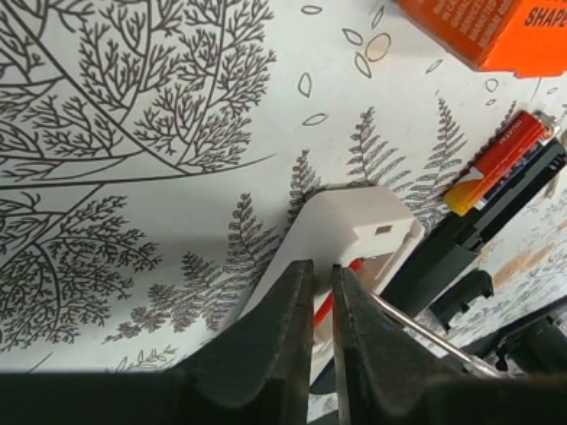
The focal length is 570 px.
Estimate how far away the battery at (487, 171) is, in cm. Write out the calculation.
True size ≈ 4.6 cm
Edge pixels: (450, 209), (543, 116)
Size in pixels = √((543 − 450)² + (209 − 116)²) = 132 px
Distance = focal length × true size / size in pixels = 570 × 4.6 / 132 = 19.9 cm
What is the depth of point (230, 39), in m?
0.100
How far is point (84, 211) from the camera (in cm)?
10.9
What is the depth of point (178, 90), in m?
0.102
